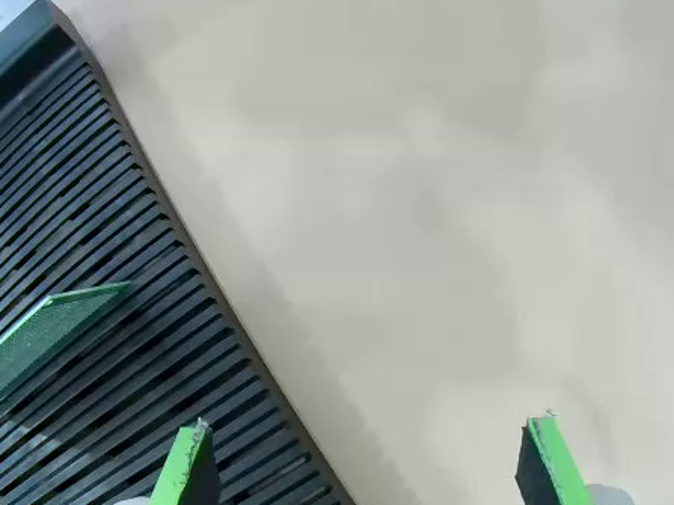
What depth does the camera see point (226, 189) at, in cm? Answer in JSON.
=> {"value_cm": 26.8}
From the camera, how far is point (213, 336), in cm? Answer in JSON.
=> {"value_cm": 23.6}
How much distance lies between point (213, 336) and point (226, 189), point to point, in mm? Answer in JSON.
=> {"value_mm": 76}
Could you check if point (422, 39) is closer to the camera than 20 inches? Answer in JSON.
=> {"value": true}
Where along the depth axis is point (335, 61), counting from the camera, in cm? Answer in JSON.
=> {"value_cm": 27.2}
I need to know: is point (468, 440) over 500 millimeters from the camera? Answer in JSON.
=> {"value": false}
